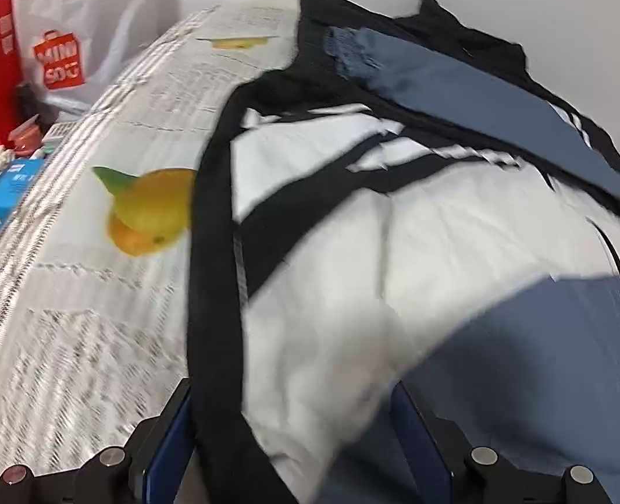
| point [344, 447] or point [305, 134] farther away | point [305, 134] |
| point [54, 57] or point [129, 98] farther away | point [54, 57] |
| point [277, 36] or point [289, 295] farther away | point [277, 36] |
| distance point [305, 134] to point [384, 440] (inches) | 6.4 |
| point [54, 57] ↔ point [277, 36] distance (inches) | 13.3 |
